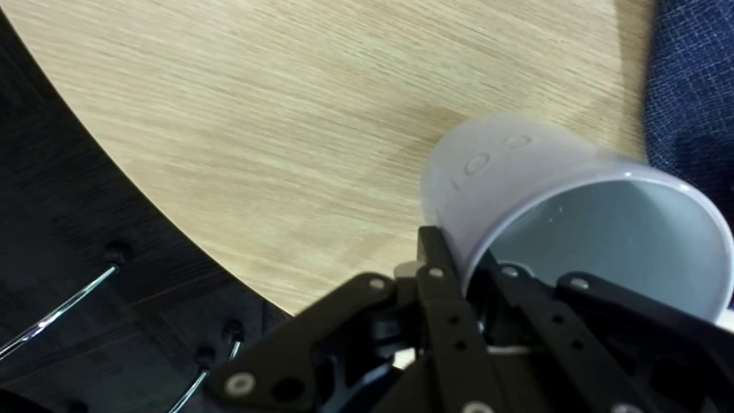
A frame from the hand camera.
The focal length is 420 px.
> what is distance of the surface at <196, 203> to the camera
About 28.6 cm
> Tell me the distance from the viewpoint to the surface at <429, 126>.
About 27.0 cm
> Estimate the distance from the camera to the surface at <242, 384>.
About 8.3 cm
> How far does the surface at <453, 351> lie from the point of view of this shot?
About 8.7 cm
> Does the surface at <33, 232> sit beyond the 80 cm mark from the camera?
Yes
